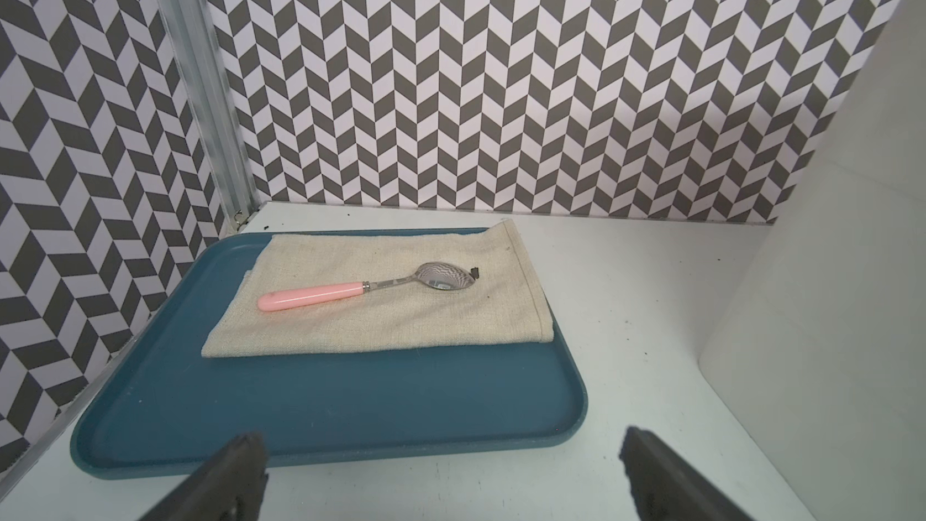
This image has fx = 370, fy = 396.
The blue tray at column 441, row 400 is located 16.6 cm from the end effector's fingertips.
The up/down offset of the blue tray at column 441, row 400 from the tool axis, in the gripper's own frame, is 12.3 cm down.
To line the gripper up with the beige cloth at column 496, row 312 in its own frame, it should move 5.7 cm to the right and 10.2 cm down.
